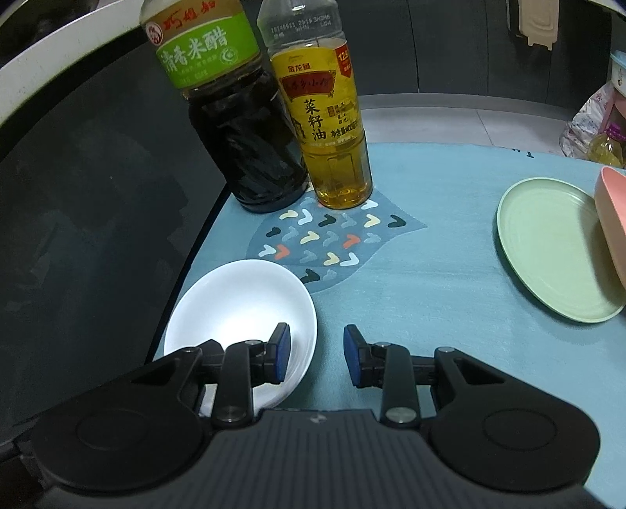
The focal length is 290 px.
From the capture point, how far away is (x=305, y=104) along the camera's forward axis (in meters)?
0.169

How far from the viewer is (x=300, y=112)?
0.577 ft

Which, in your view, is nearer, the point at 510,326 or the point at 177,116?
the point at 510,326

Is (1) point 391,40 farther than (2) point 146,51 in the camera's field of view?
Yes

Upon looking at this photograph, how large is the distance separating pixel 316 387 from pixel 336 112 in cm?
17.5

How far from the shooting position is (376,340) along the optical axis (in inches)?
6.91

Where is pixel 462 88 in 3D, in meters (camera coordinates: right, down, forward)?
(0.655, -0.764, 1.014)

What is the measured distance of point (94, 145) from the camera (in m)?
0.225

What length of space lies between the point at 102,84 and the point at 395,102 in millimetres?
1257

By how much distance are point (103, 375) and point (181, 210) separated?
0.243 m

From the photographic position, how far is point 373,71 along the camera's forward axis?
1061mm

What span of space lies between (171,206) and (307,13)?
31.0 centimetres

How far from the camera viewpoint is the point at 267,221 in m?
0.261

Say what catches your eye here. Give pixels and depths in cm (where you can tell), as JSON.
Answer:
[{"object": "teal tablecloth", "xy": [450, 298], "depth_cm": 17.8}, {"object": "green plate", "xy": [548, 255], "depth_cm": 16.9}, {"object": "yellow oil bottle", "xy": [333, 137], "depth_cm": 18.8}, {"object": "dark vinegar bottle", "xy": [243, 157], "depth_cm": 21.8}, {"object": "pink bowl", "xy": [612, 219]}]

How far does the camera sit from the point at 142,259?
31.3 centimetres

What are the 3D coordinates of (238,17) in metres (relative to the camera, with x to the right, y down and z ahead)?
(-0.051, -0.160, 0.138)

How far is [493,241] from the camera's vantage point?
191mm

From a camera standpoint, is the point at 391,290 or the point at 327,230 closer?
the point at 391,290
